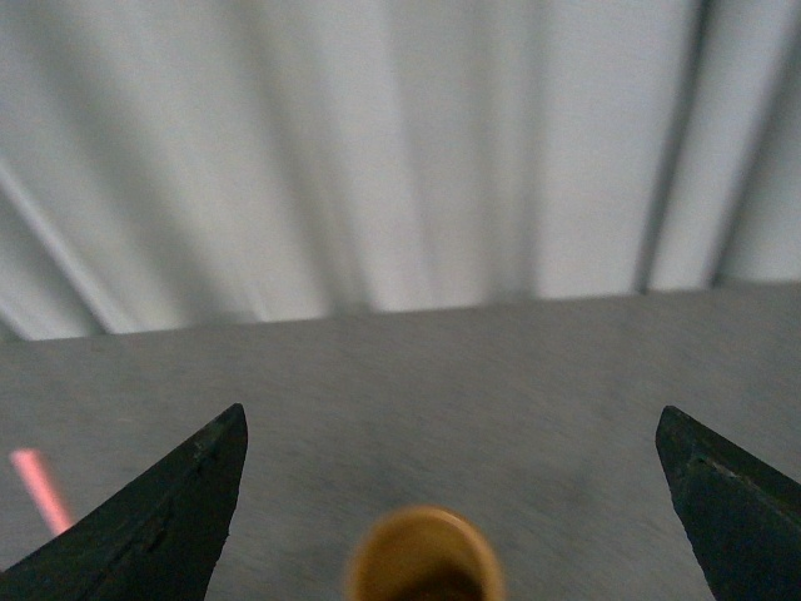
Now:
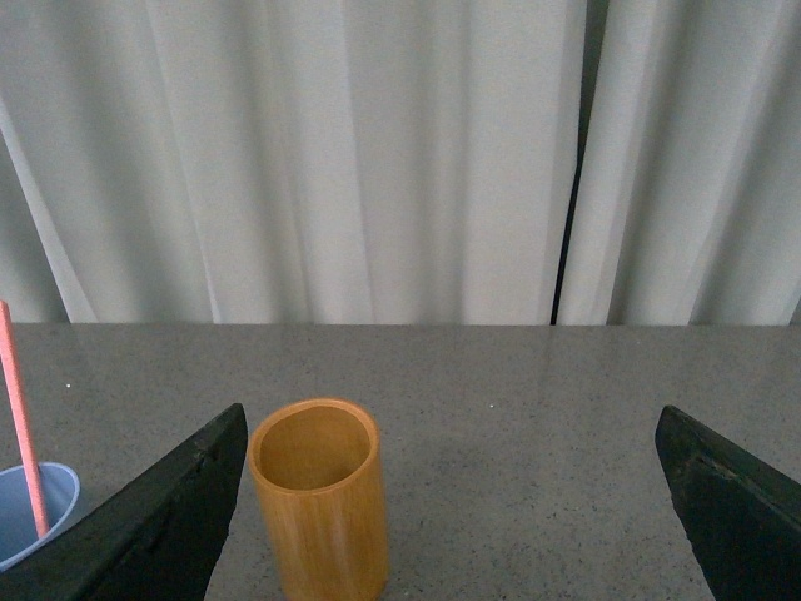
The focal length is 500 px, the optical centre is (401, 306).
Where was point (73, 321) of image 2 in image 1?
[116, 331]
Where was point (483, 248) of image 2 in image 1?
[563, 218]
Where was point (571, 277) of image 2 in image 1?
[669, 239]
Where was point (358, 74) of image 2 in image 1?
[399, 28]
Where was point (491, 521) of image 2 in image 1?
[607, 579]
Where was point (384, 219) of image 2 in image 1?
[443, 199]
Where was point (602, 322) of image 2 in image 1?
[707, 285]
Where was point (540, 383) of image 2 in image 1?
[639, 380]
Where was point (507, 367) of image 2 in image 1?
[598, 359]
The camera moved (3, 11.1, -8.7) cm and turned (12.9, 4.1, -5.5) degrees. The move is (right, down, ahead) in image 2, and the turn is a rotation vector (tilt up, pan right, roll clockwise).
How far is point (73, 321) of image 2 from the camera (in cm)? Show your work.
In image 1: (116, 331)
Lens distortion: small
Corrected for the turn = (116, 331) rotated by (-12.9, -4.1, 5.5) degrees = (49, 419)
Disparity in y = 419 − 321 = 98 px
Pixels from centre = 419 − 306 = 113 px
Depth = (focal length × move down − pixels from centre × move ahead) ÷ disparity = (500 × 11.1 − 113 × (-8.7)) ÷ 98 = (5550 − (-983.1)) ÷ 98 = 6533.1 ÷ 98 = 66.7 cm
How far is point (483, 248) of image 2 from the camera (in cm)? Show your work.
In image 1: (563, 218)
Lens distortion: small
Corrected for the turn = (563, 218) rotated by (-12.9, -4.1, 5.5) degrees = (525, 346)
Disparity in y = 346 − 248 = 98 px
Pixels from centre = 346 − 306 = 40 px
Depth = (focal length × move down − pixels from centre × move ahead) ÷ disparity = (500 × 11.1 − 40 × (-8.7)) ÷ 98 = (5550 − (-348)) ÷ 98 = 5898 ÷ 98 = 60.2 cm
